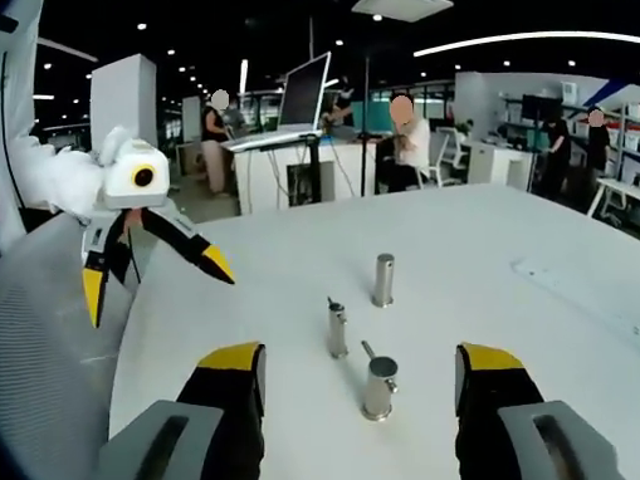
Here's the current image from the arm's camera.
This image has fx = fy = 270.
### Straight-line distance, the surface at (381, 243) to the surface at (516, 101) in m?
5.61

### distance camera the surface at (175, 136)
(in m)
4.49

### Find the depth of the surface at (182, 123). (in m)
4.56

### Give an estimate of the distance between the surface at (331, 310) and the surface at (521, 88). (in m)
5.97

